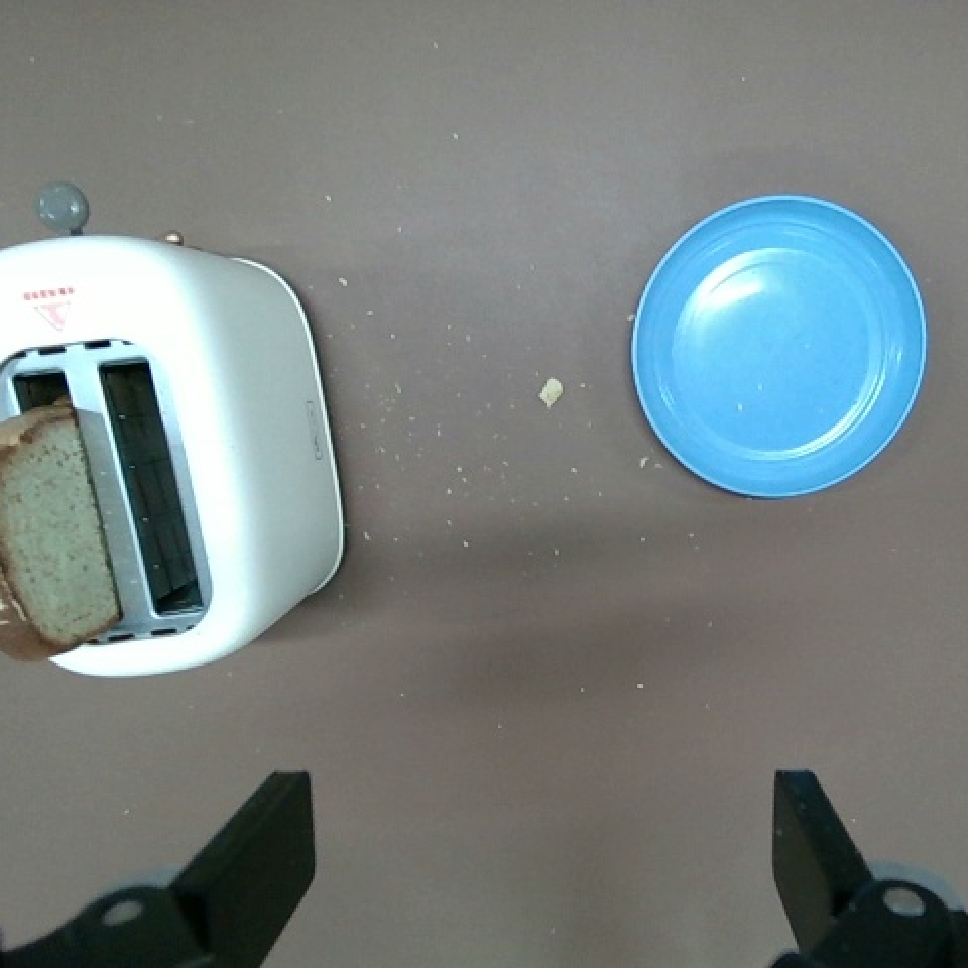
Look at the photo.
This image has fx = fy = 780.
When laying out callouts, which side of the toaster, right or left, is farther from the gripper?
Left
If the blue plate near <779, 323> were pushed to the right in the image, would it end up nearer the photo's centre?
No
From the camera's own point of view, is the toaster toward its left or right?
Left
